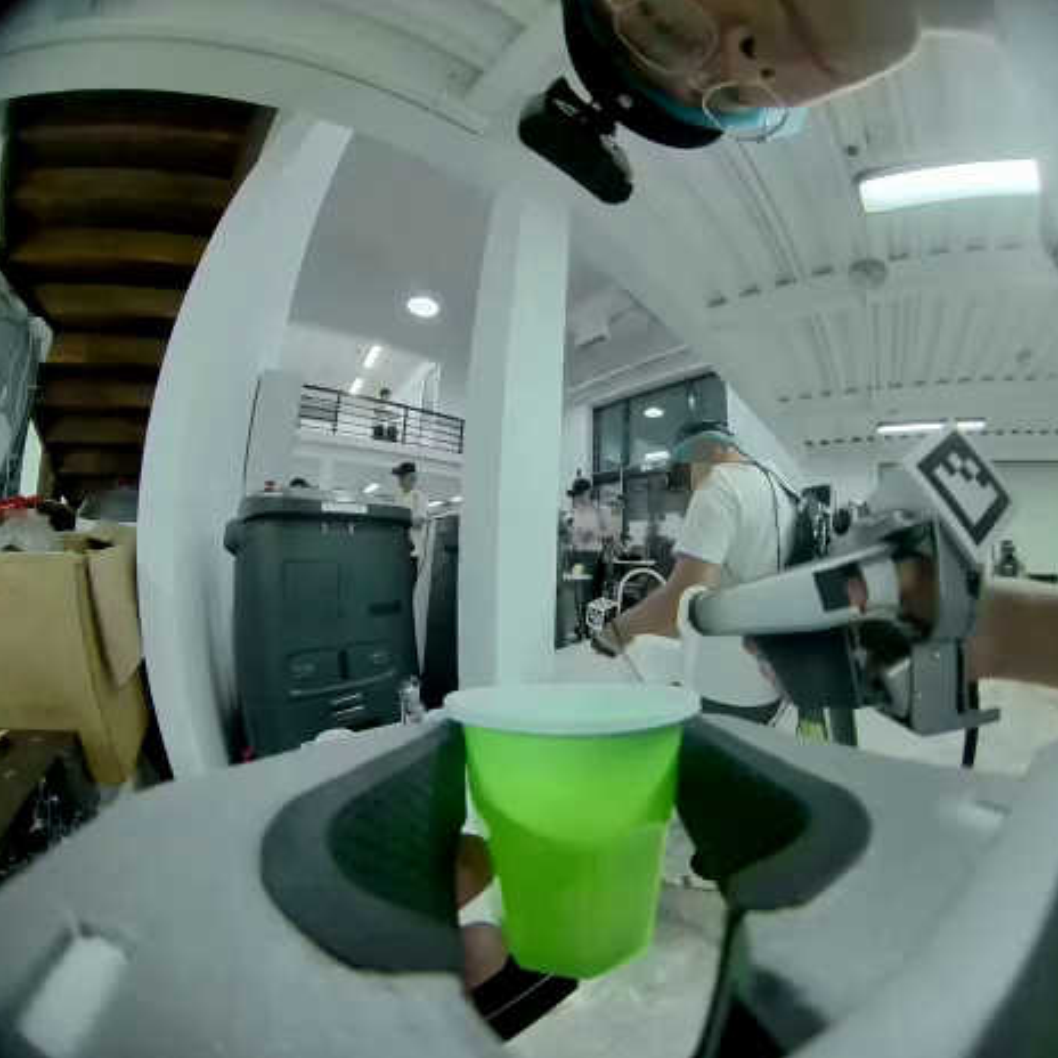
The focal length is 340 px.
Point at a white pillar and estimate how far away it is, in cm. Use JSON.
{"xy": [516, 375], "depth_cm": 89.1}
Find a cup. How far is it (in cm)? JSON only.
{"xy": [571, 767], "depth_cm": 6.8}
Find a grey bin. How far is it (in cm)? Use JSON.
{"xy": [324, 573], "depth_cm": 83.8}
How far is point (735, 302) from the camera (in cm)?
188.0
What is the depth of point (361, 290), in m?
3.36
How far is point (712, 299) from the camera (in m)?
1.95
